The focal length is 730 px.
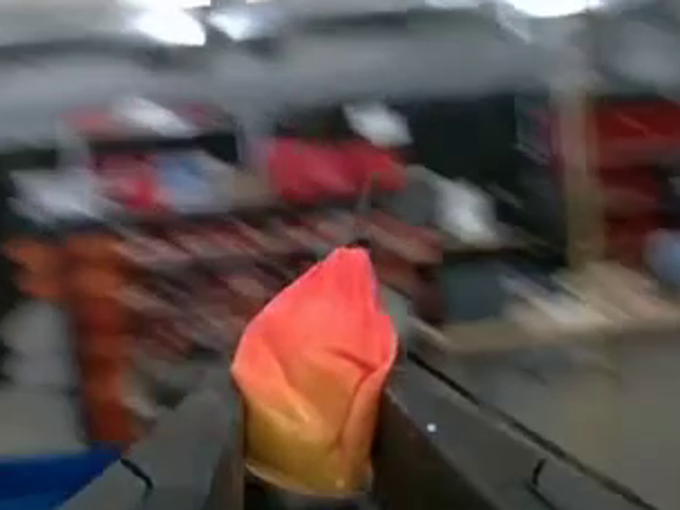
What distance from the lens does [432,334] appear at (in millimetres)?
2312

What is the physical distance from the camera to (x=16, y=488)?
7.339 ft

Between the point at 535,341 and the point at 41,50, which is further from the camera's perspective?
the point at 41,50

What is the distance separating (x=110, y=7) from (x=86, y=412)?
8.252 ft

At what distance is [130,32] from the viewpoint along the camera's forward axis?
13.872 ft

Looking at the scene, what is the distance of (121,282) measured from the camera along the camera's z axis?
2.355 m

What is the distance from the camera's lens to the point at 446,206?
2.511 metres

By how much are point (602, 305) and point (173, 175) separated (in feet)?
4.806

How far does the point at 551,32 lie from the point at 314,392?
15.639 ft

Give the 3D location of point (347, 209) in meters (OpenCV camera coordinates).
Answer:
(0.016, -0.144, 2.324)

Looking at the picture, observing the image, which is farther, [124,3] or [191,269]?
[124,3]

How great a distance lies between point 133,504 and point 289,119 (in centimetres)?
451.8

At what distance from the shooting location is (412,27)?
448.6 centimetres

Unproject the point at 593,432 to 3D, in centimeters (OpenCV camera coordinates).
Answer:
(112.6, 80.6, 342.8)

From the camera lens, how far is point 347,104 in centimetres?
450.4

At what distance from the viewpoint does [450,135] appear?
4474 millimetres

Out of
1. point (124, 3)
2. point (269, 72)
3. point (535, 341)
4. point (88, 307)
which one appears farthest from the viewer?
point (269, 72)
